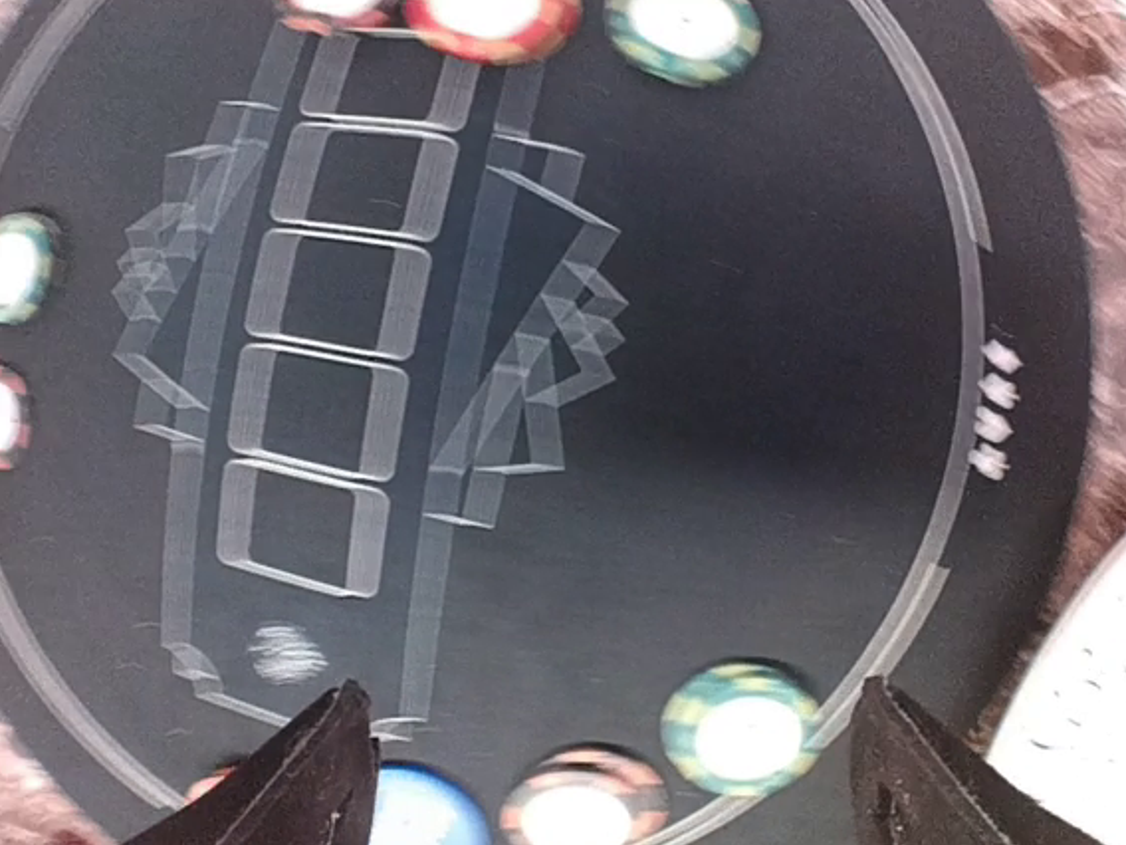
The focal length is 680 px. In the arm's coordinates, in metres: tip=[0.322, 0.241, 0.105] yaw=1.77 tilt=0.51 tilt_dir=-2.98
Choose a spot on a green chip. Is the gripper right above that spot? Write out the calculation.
Green chip: pixel (678, 22)
Where the gripper would land: (607, 592)
Offset right in the image ≈ 0.023 m
Offset up in the image ≈ 0.168 m
Image right, in the arm's axes = (cos(yaw), sin(yaw)) = (cos(1.77), sin(1.77)) = (-0.198, 0.980)
Image up, in the arm's axes = (-sin(yaw), cos(yaw)) = (-0.980, -0.198)
Move = offset right × image right + offset up × image up = 0.023 × (-0.198, 0.980) + 0.168 × (-0.980, -0.198) = (-0.169, -0.011) m
Target = tip + move = (0.322, 0.241) + (-0.169, -0.011) = (0.153, 0.230) m
Length of the move = √((-0.169)² + (-0.011)²) = 0.169 m
Lined up (within 0.02 m)? 0.169 ≥ 0.02, so no
